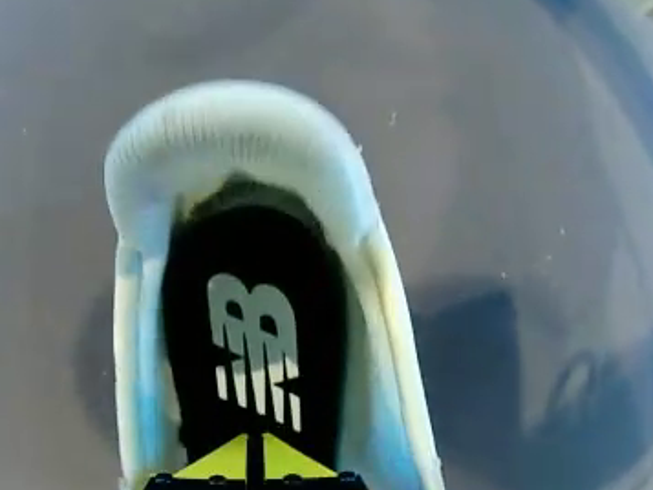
Q1. Of the point at (463, 450) and the point at (542, 99), which lies nearer to the camera? Tell me briefly.
A1. It looks like the point at (463, 450) is nearer.

Q2. Of the point at (509, 253) and the point at (143, 439), which lies nearer to the camera? Tell me briefly.
A2. It looks like the point at (143, 439) is nearer.

Q3. Of the point at (39, 178) and the point at (465, 121), which lies nearer to the camera? Tell me briefly.
A3. It looks like the point at (39, 178) is nearer.

Q4. depth from camera for the point at (425, 280)
Use inches. Tell me briefly.
A4. I'd estimate 7.1 inches.

Q5. What's the spatial distance between the point at (542, 99) and the point at (509, 253), in inches? Tell me briefly.
A5. Close to 4.2 inches.

Q6. Can you estimate how far the point at (465, 121) is from the point at (143, 439), in inches? Tell me briefly.
A6. approx 8.0 inches

Q7. I want to know how far the point at (425, 280) is from the point at (463, 450). Use inches. Tell me briefly.
A7. Somewhere around 3.6 inches.

